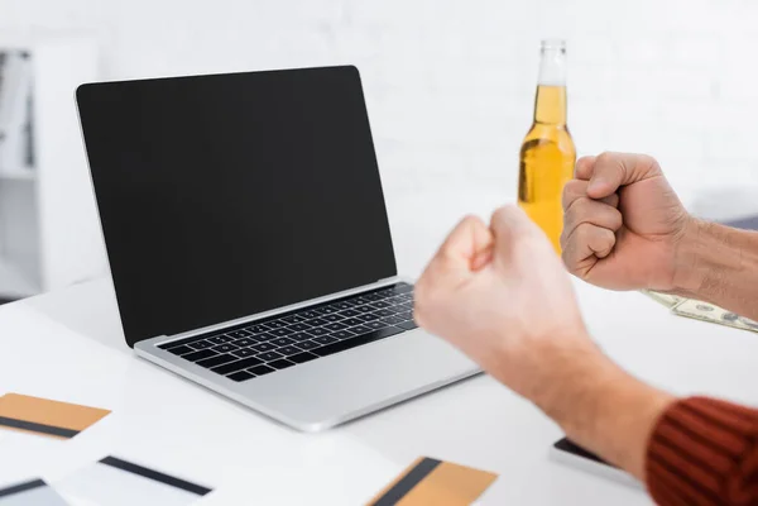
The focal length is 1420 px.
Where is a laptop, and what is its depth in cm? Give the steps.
Position in the image: (259, 240)
Edge pixels: (134, 81), (384, 404)
Size in pixels = √((384 − 134)² + (404 − 81)²) = 408 px
Real size ≈ 31.4 cm
Depth = focal length × real size / size in pixels = 1420 × 31.4 / 408 = 109.3 cm
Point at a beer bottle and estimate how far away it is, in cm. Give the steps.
Position in the image: (548, 147)
Edge pixels: (553, 41), (556, 251)
Size in pixels = √((556 − 553)² + (251 − 41)²) = 210 px
Real size ≈ 19.8 cm
Depth = focal length × real size / size in pixels = 1420 × 19.8 / 210 = 133.9 cm
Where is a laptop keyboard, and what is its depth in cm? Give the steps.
Position in the image: (300, 334)
Edge pixels: (158, 347), (411, 306)
Size in pixels = √((411 − 158)² + (347 − 306)²) = 256 px
Real size ≈ 19.1 cm
Depth = focal length × real size / size in pixels = 1420 × 19.1 / 256 = 105.9 cm
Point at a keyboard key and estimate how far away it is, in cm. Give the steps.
Position in the image: (356, 342)
Edge pixels: (315, 353), (402, 330)
Size in pixels = √((402 − 315)² + (353 − 330)²) = 90 px
Real size ≈ 6.6 cm
Depth = focal length × real size / size in pixels = 1420 × 6.6 / 90 = 104.1 cm
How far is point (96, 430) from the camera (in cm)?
92.2
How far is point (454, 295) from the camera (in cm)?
83.7
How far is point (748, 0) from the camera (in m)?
1.817
